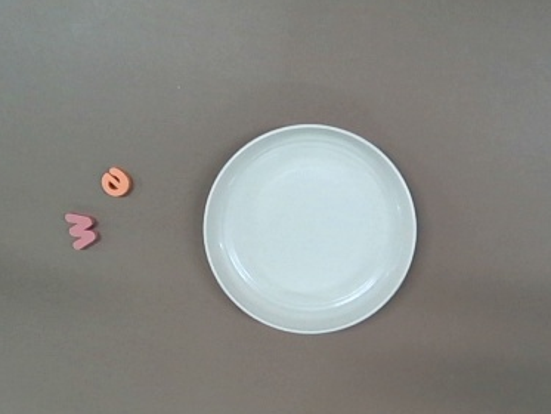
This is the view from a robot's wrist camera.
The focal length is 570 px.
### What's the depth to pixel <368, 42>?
Around 52.8 centimeters.

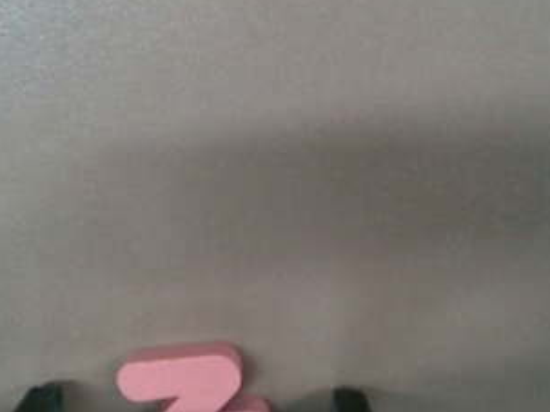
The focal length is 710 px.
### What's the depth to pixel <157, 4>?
Around 14.1 centimeters.

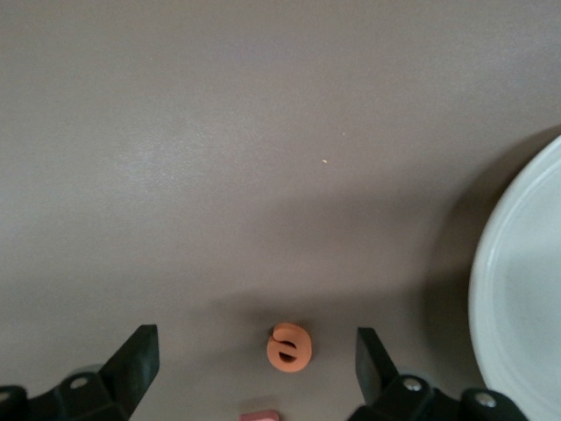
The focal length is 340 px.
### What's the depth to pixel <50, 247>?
Around 20.7 centimeters.

